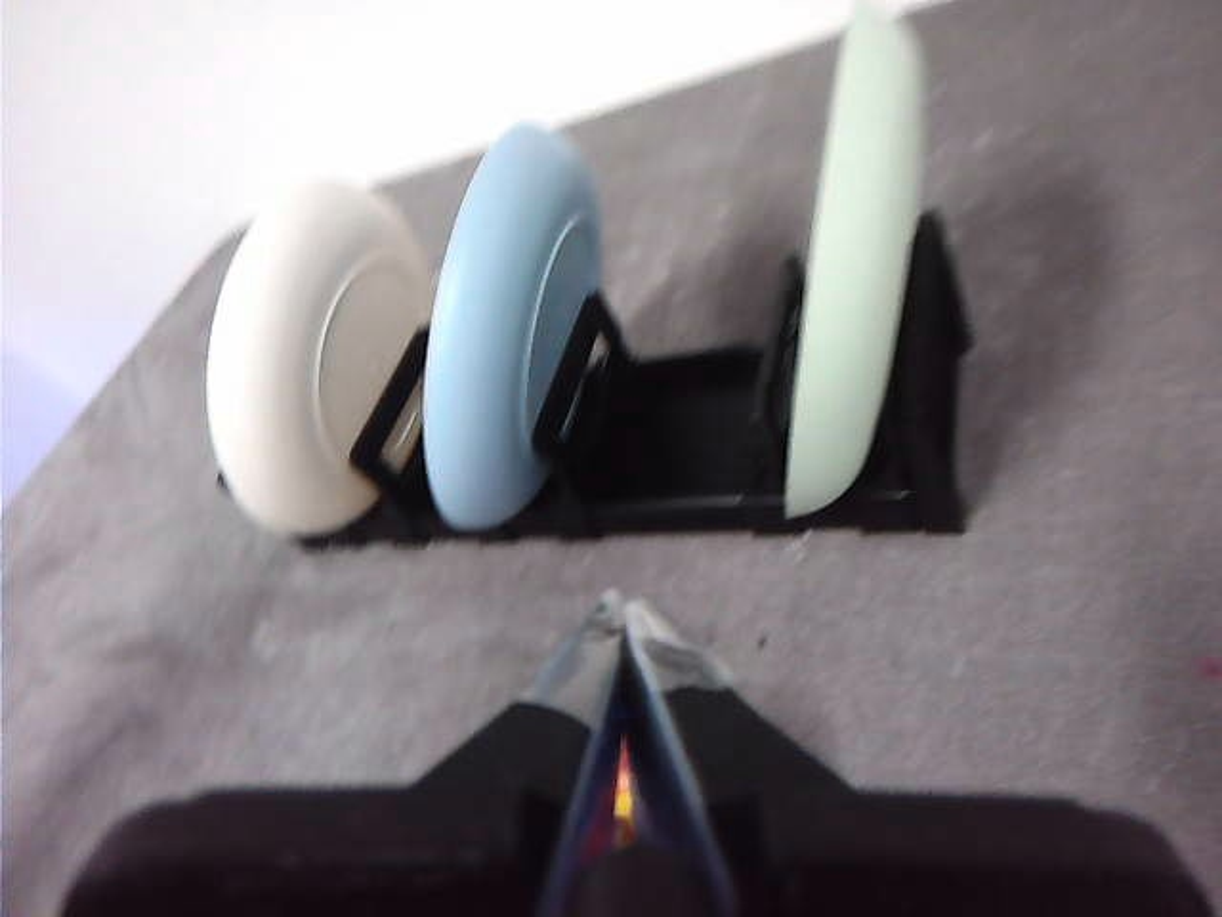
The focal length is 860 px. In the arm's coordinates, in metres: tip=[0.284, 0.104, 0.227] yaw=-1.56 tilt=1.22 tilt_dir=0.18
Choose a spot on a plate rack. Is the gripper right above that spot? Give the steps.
Plate rack: at (667, 470)
Where the gripper would land: below the picture
Error right in the picture ≈ -0.061 m
Error up in the picture ≈ 0.247 m
Picture right, in the arm's axes = (cos(yaw), sin(yaw)) = (cos(-1.56), sin(-1.56)) = (0.011, -1.000)
Picture up, in the arm's axes = (-sin(yaw), cos(yaw)) = (1.000, 0.011)
Move = error right × picture right + error up × picture up = -0.061 × (0.011, -1.000) + 0.247 × (1.000, 0.011) = (0.246, 0.064) m
Goal = tip + move = (0.284, 0.104) + (0.246, 0.064) = (0.530, 0.168) m
Distance to move = √(0.246² + 0.064²) = 0.254 m
Lined up (within 0.02 m)? 0.254 ≥ 0.02, so no
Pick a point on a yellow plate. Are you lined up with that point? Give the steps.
Yellow plate: at (304, 381)
Where the gripper would land: below the picture
Error right in the picture ≈ -0.204 m
Error up in the picture ≈ 0.251 m
Picture right, in the arm's axes = (cos(yaw), sin(yaw)) = (cos(-1.56), sin(-1.56)) = (0.011, -1.000)
Picture up, in the arm's axes = (-sin(yaw), cos(yaw)) = (1.000, 0.011)
Move = error right × picture right + error up × picture up = -0.204 × (0.011, -1.000) + 0.251 × (1.000, 0.011) = (0.249, 0.207) m
Goal = tip + move = (0.284, 0.104) + (0.249, 0.207) = (0.533, 0.311) m
Distance to move = √(0.249² + 0.207²) = 0.324 m
Lined up (within 0.02 m)? 0.324 ≥ 0.02, so no
